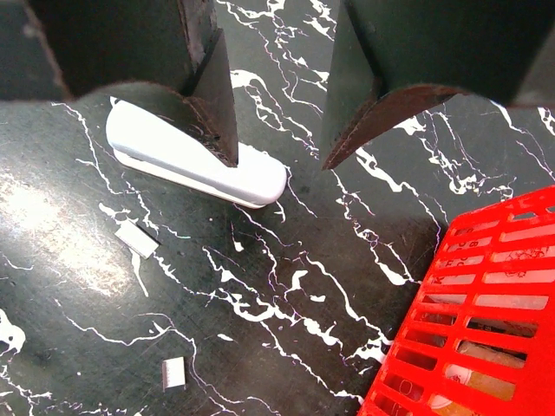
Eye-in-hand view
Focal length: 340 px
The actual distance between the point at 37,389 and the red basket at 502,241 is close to 284 millimeters.
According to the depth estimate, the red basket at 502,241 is 203 millimeters from the camera.
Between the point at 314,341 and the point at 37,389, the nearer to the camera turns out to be the point at 37,389.
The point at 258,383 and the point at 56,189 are 177 millimeters apart.
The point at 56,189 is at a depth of 205 millimeters.
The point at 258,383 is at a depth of 221 millimeters.
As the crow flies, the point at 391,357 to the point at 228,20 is 270 millimeters.
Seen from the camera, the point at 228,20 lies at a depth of 252 millimeters.
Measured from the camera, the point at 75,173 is 209 millimeters away.
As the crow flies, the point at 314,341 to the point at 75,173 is 193 millimeters.
